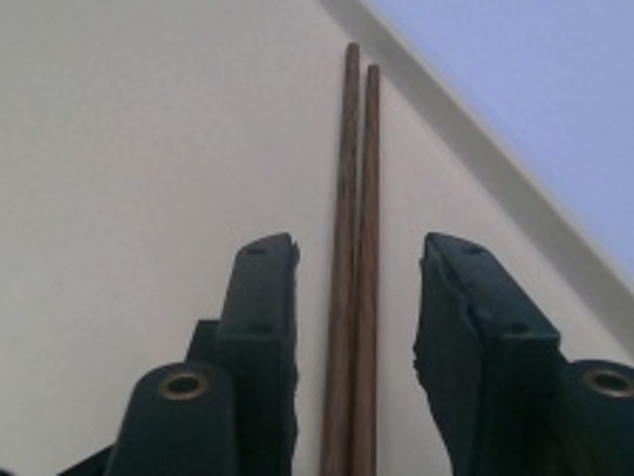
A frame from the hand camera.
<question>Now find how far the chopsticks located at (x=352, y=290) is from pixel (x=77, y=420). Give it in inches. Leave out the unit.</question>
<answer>3.1</answer>
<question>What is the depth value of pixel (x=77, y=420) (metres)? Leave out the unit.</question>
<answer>0.151</answer>
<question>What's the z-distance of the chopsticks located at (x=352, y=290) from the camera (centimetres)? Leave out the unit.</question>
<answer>17.3</answer>
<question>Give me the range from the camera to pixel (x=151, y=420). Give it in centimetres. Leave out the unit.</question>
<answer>6.3</answer>
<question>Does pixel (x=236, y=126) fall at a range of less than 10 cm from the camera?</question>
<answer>no</answer>
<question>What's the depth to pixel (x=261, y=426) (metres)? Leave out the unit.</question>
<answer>0.074</answer>
